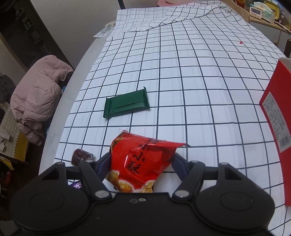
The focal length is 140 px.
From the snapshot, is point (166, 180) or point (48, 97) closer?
point (166, 180)

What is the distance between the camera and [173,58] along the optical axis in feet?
1.02

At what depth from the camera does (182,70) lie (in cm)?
28.1

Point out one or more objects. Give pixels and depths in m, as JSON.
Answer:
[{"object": "red snack bag", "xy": [139, 161], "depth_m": 0.122}]

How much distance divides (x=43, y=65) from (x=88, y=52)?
0.51m

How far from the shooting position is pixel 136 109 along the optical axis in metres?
0.25

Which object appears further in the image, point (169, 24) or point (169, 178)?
point (169, 24)

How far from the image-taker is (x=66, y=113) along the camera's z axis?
0.31 m

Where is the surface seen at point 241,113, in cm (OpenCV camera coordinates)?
(17.5, -1.9, 19.6)

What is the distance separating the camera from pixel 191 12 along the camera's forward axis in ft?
1.54

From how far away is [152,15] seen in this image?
0.53 metres

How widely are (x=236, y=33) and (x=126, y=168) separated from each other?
1.845ft

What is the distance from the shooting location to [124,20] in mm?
548

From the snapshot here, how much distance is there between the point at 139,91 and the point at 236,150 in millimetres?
209

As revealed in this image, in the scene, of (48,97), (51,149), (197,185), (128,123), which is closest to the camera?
(197,185)

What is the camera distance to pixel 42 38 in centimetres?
161.0

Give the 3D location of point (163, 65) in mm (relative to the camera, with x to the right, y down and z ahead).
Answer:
(51, -143, 304)

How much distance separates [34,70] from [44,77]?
121mm
